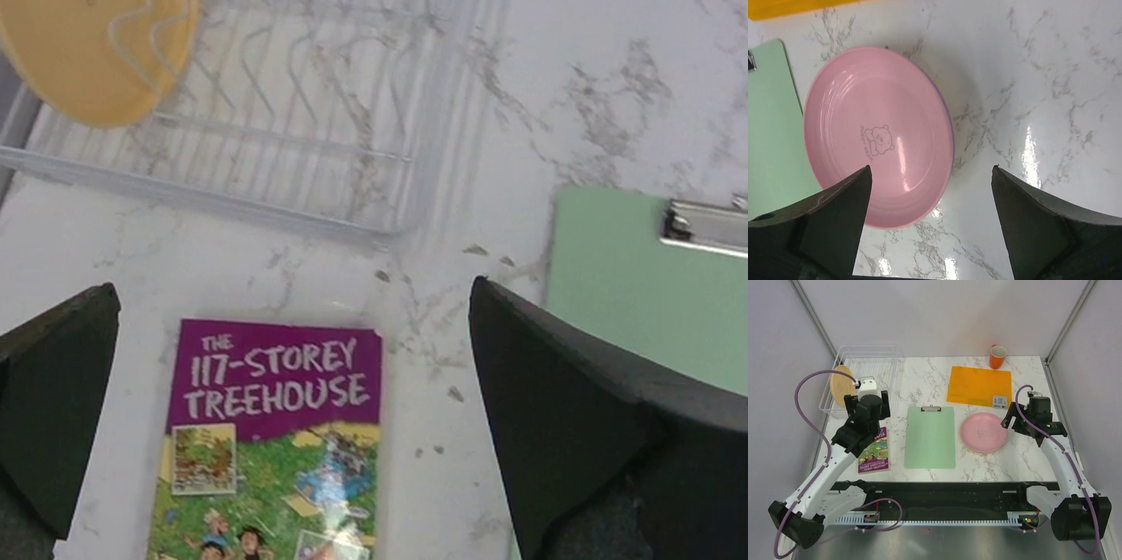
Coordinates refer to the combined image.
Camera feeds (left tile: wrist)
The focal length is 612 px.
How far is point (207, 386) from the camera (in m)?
0.368
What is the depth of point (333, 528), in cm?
33.0
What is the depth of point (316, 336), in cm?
36.4
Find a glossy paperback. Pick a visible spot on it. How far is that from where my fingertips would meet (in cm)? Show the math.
Where the fingertips would meet: pixel (291, 299), depth: about 14.9 cm
Glossy paperback: pixel (271, 462), depth: about 34.7 cm
Ahead = object depth - fingertip depth = 34.7 - 14.9 = 19.8 cm
Right of the fingertips: about -1.4 cm
Down from the fingertips: about 11.8 cm
Total distance = sqrt(ahead^2 + right^2 + down^2) = sqrt(19.8^2 + (-1.4)^2 + 11.8^2) = 23.1 cm
